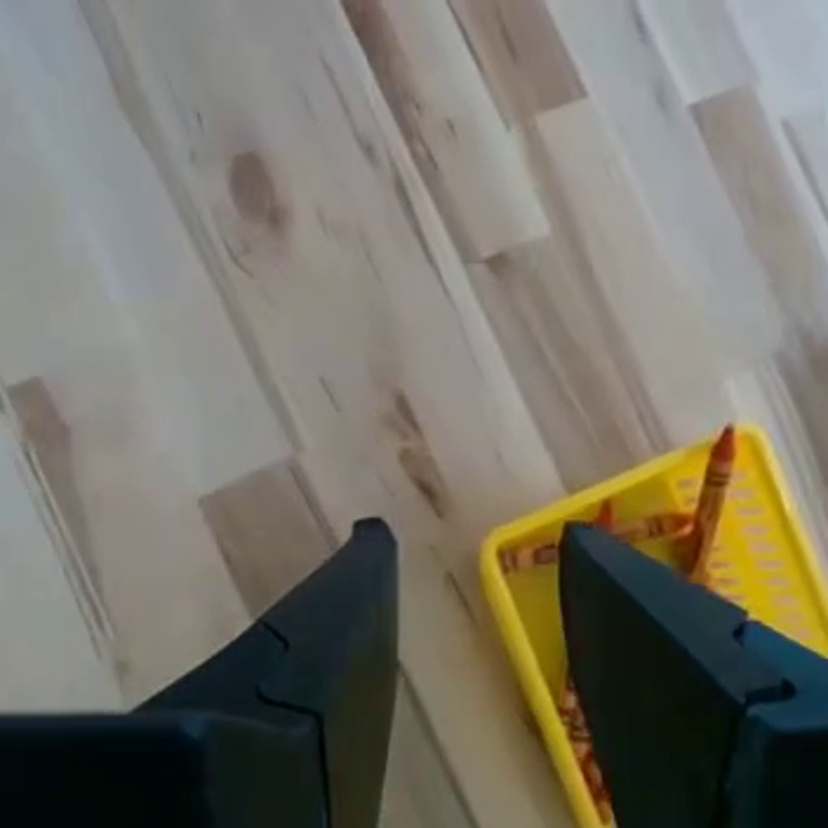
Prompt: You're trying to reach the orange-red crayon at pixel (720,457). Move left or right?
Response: Right.

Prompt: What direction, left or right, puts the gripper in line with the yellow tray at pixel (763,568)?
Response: Right.

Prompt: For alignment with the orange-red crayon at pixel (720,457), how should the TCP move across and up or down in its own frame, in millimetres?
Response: Right by 93 mm, down by 47 mm.

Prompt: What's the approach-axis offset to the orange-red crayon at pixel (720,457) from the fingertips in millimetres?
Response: ~144 mm.

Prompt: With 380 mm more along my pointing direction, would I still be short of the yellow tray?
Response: No.

